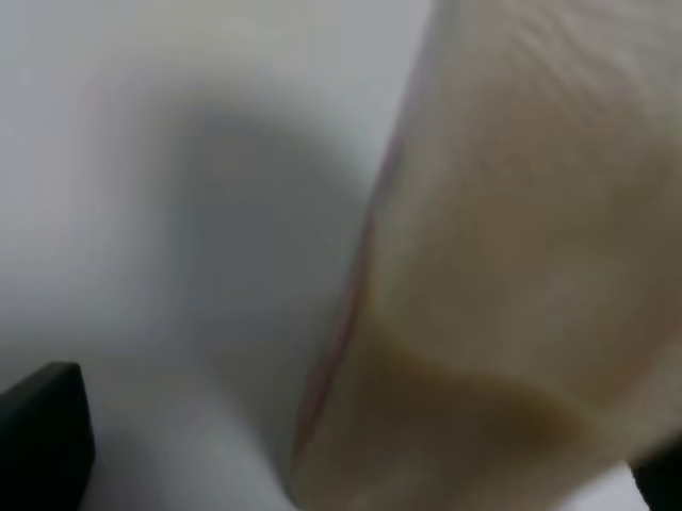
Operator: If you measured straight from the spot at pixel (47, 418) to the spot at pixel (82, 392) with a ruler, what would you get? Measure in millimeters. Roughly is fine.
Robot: 14mm
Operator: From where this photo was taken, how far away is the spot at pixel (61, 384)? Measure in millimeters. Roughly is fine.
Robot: 107mm
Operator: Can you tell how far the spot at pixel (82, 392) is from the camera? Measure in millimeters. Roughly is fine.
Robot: 116mm
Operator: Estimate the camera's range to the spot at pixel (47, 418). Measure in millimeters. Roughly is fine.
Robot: 102mm
